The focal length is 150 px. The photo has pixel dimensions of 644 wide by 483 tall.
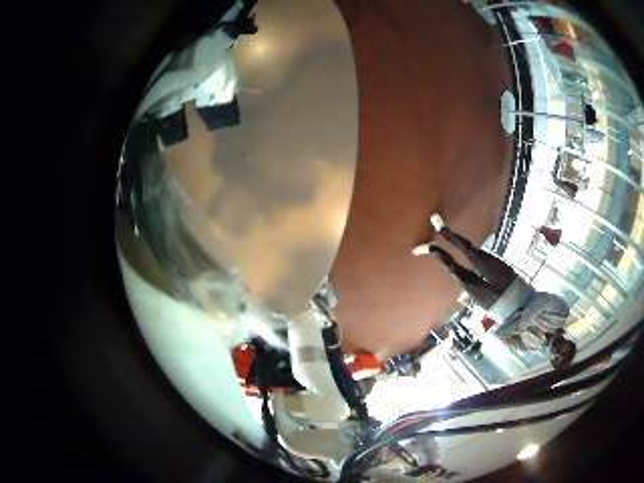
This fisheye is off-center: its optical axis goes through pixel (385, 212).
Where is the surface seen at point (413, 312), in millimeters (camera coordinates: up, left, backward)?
(-1682, -449, -2223)

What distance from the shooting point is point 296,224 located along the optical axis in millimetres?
189

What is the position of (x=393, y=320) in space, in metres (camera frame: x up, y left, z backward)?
(-1.695, -0.104, -2.045)

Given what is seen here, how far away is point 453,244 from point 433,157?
0.782 metres

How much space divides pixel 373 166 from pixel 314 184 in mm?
890

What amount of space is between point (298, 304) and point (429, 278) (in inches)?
78.97

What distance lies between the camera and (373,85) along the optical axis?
792mm

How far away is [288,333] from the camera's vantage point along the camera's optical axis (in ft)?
0.926

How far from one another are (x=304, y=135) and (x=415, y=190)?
115.9 centimetres

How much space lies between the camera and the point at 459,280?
1073mm

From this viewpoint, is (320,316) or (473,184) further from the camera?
(473,184)

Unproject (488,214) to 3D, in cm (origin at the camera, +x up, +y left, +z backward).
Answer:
(-2.5, -152.8, -201.5)

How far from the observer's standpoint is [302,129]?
147 millimetres

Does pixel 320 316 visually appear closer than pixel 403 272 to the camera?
Yes

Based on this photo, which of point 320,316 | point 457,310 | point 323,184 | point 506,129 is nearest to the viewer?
point 323,184

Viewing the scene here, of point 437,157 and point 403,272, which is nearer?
point 437,157

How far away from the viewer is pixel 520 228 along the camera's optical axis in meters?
2.114

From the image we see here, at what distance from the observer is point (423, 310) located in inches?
93.27

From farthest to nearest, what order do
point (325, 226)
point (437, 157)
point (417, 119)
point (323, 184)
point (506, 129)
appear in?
1. point (506, 129)
2. point (437, 157)
3. point (417, 119)
4. point (325, 226)
5. point (323, 184)

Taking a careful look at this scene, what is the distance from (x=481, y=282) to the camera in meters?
0.911

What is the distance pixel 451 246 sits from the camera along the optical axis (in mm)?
1838

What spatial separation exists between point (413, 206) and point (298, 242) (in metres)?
1.175

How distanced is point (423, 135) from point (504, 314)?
4.585ft
